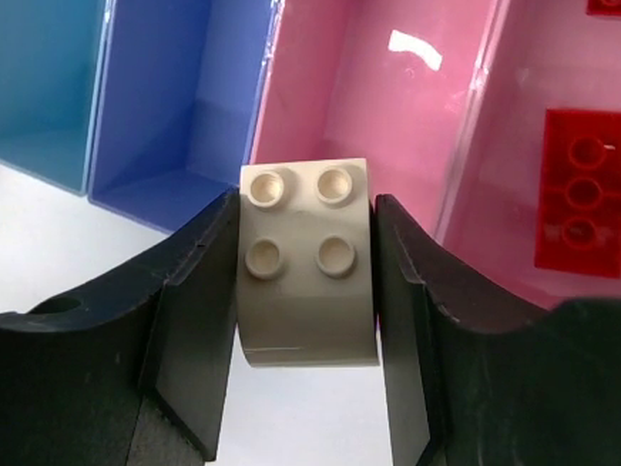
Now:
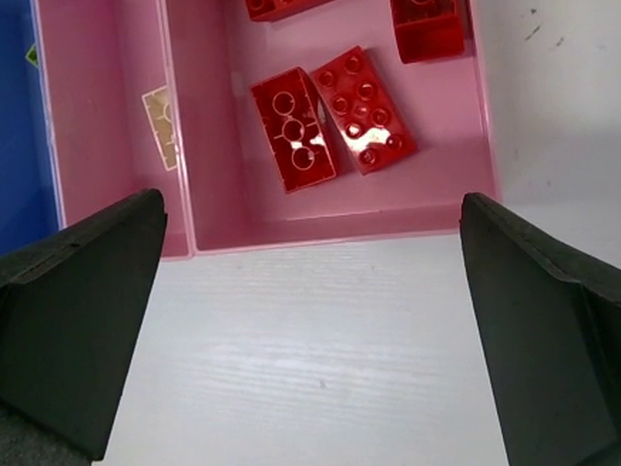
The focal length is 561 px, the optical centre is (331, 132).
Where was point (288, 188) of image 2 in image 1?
[539, 261]
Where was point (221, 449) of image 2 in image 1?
[309, 458]
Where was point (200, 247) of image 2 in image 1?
hidden
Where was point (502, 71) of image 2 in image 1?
out of view
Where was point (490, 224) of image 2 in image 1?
on the gripper
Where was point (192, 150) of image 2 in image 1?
[457, 190]
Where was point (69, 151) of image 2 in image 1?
[275, 110]
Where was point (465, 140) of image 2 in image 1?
out of view
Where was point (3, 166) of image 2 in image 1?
[167, 65]
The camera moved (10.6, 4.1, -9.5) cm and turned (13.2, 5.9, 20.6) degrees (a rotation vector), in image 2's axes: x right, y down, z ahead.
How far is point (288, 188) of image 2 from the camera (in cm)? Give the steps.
In image 1: (539, 261)
Lens distortion: small
With the camera's turn undone = (539, 261) rotated by (-13.2, -5.9, -20.6) degrees = (544, 320)
Disparity in x = 544 - 288 = 256 px
Pixels from centre = 544 - 331 = 213 px
Depth = (focal length × move right - pixels from centre × move ahead) / disparity = (561 × 10.6 - 213 × (-9.5)) / 256 = (5946.6 - (-2023.5)) / 256 = 7970.1 / 256 = 31.1 cm
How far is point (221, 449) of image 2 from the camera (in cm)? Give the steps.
In image 1: (309, 458)
Lens distortion: small
With the camera's turn undone = (309, 458) rotated by (-13.2, -5.9, -20.6) degrees = (406, 653)
Disparity in y = 653 - 449 = 204 px
Pixels from centre = 653 - 132 = 521 px
Depth = (focal length × move down - pixels from centre × move ahead) / disparity = (561 × 4.1 - 521 × (-9.5)) / 204 = (2300.1 - (-4949.5)) / 204 = 7249.6 / 204 = 35.5 cm
